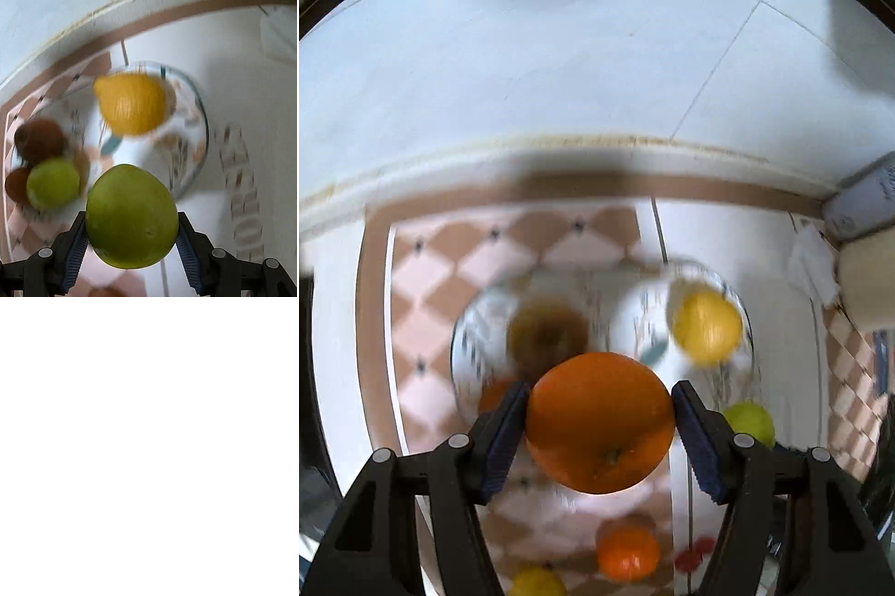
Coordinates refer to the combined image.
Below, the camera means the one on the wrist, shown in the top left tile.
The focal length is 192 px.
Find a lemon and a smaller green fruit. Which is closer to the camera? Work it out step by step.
Lemon: at (131, 101), depth ≈ 14.4 cm
Smaller green fruit: at (54, 182), depth ≈ 17.9 cm
Comparison: 14.4 < 17.9
Closer to the camera: lemon
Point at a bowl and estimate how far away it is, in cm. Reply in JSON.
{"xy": [198, 117], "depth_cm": 15.5}
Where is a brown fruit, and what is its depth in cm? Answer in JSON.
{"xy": [40, 140], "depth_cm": 19.6}
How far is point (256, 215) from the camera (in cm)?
14.3
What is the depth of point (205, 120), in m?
0.147
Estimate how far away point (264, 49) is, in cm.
15.0
